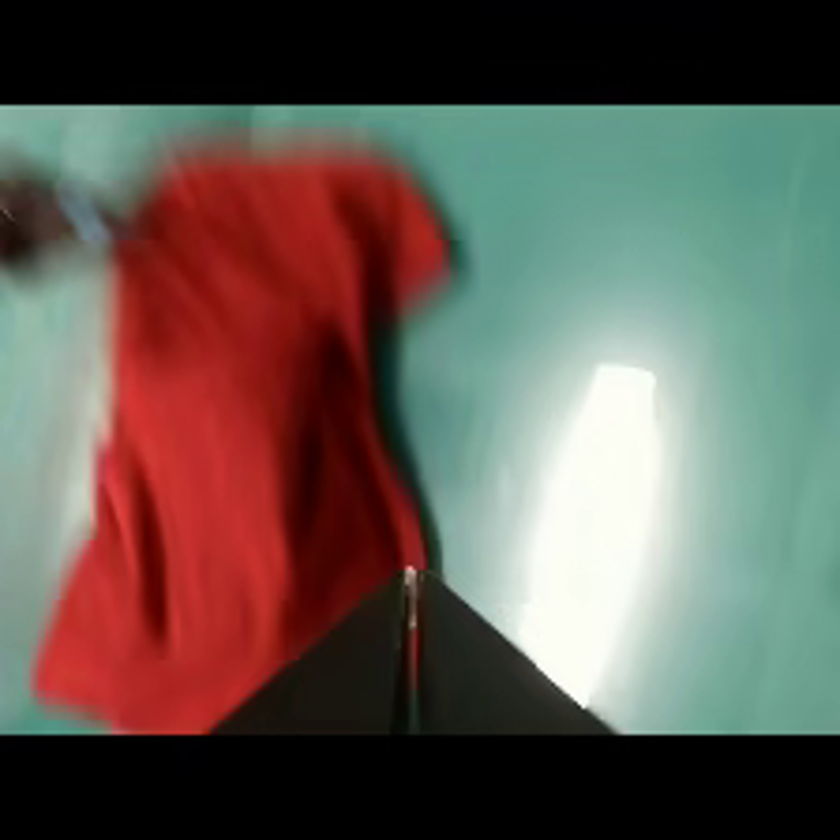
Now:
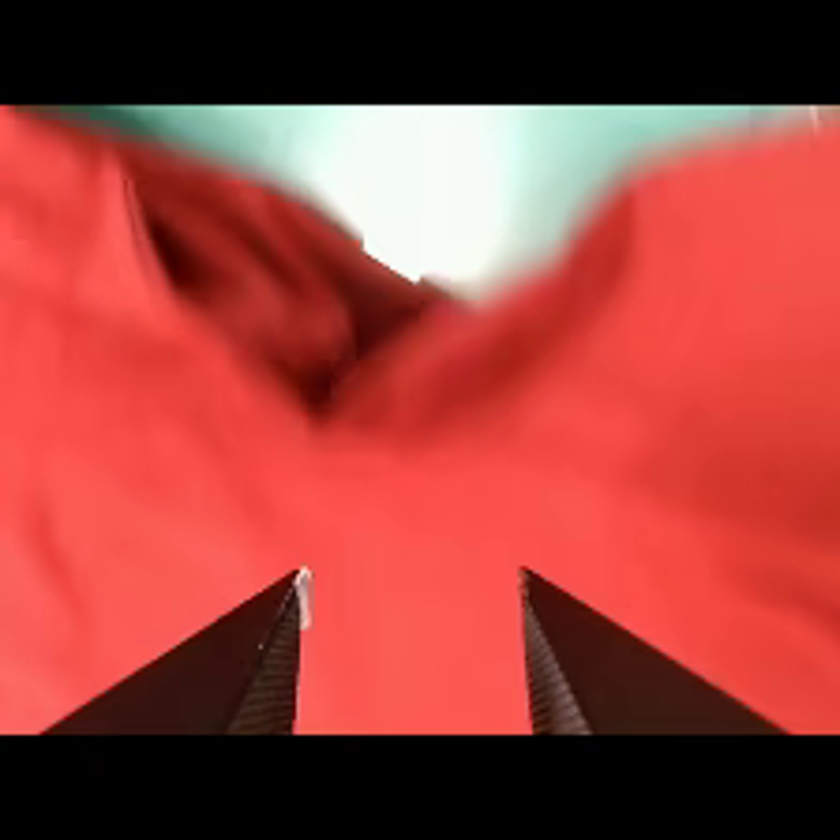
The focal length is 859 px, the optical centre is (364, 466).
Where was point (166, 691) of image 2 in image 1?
on the gripper
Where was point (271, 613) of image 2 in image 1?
on the gripper
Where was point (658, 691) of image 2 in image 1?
on the gripper
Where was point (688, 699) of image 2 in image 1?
on the gripper
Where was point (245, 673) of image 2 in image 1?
on the gripper
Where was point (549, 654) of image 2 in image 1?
on the gripper
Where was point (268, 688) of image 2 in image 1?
on the gripper
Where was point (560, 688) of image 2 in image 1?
on the gripper
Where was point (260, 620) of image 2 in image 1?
on the gripper
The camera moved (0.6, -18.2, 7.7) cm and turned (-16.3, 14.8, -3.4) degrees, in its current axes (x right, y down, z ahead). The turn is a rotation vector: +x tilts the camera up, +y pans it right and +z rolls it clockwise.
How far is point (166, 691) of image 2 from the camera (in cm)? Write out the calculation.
Same point in image 1: it moves with the camera, so can't triangulate
Estimated depth ~ 11.5 cm
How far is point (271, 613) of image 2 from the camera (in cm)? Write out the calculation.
Same point in image 1: it moves with the camera, so can't triangulate
Estimated depth ~ 14.3 cm
